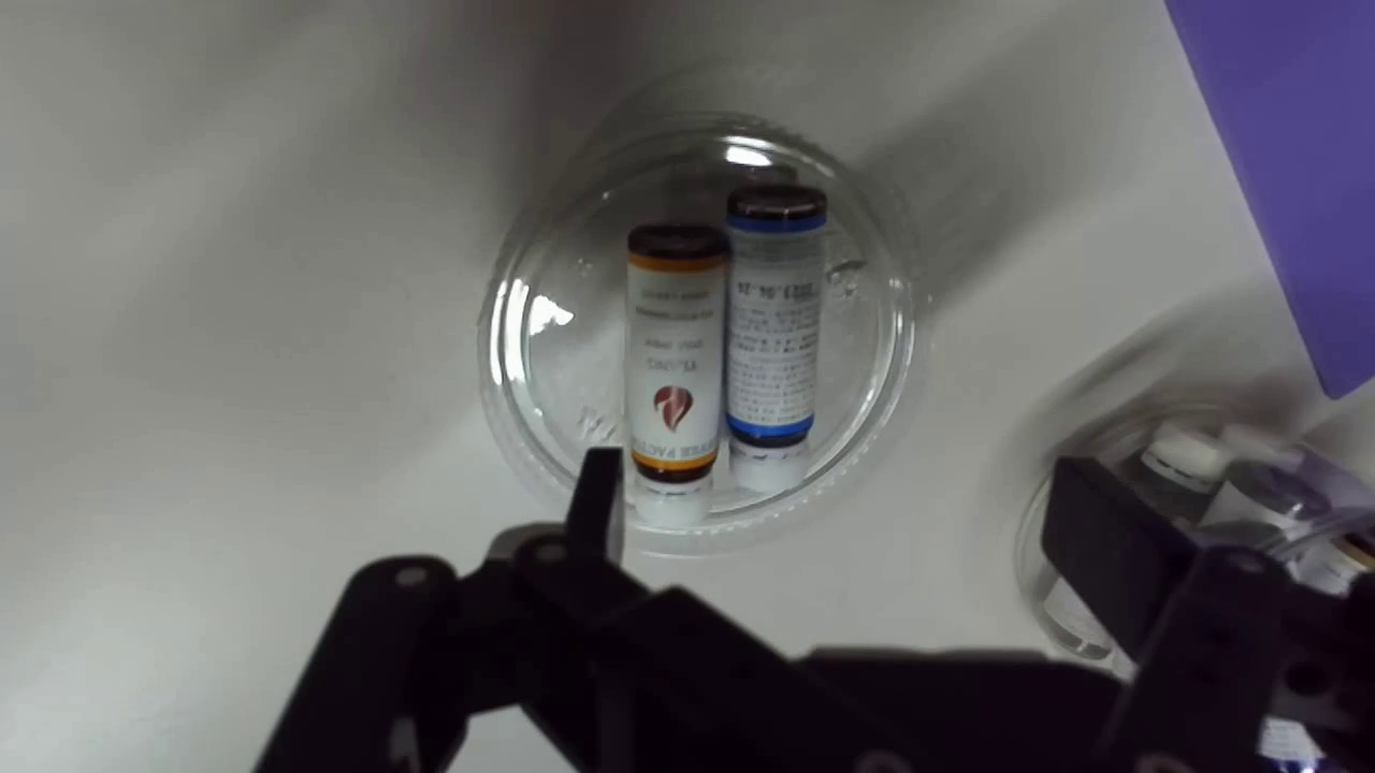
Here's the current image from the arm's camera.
What would the bottle seen at (675, 275) measure tip to tip?
[A] 170 mm
[B] 117 mm
[C] 56 mm
[D] 81 mm
D
For the bottle seen at (675, 275), is its width over 10 mm?
[A] Yes
[B] No
A
distance camera the bottle seen at (675, 275)
[A] 78 mm
[B] 184 mm
[C] 51 mm
[D] 120 mm
B
